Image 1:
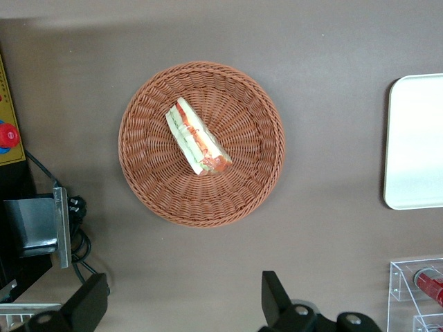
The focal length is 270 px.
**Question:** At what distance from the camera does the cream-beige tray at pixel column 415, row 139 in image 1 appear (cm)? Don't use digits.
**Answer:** Fifty-three centimetres.

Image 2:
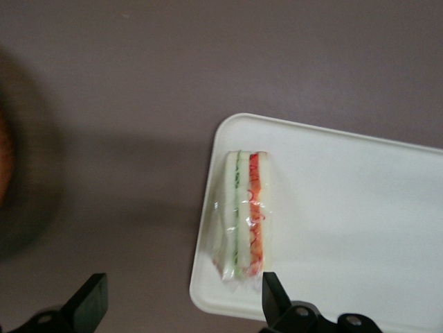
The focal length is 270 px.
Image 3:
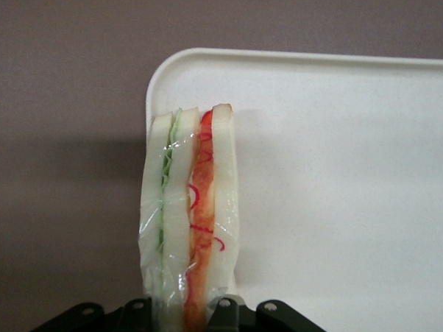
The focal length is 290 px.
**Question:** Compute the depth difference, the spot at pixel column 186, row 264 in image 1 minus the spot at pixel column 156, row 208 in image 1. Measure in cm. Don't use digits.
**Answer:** Eight centimetres.

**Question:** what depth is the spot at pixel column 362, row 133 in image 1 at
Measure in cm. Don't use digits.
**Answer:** Fifty-three centimetres.

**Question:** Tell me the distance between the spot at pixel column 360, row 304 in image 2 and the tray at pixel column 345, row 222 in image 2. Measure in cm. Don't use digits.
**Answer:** Thirteen centimetres.

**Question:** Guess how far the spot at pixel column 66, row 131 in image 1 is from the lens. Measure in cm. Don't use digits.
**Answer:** Fifty-one centimetres.

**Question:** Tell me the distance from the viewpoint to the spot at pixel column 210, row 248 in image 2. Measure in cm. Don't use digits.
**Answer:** Thirty-five centimetres.

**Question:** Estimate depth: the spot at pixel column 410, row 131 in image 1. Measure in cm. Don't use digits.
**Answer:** Fifty-two centimetres.

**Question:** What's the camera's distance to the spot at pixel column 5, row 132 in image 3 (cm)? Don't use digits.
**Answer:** Twenty centimetres.

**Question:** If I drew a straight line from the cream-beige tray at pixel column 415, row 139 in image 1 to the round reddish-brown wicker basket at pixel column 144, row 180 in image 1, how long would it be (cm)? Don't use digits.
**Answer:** Fifty-three centimetres.

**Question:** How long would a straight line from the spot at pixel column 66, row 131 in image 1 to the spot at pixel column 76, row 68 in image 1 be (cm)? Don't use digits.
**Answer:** Twelve centimetres.

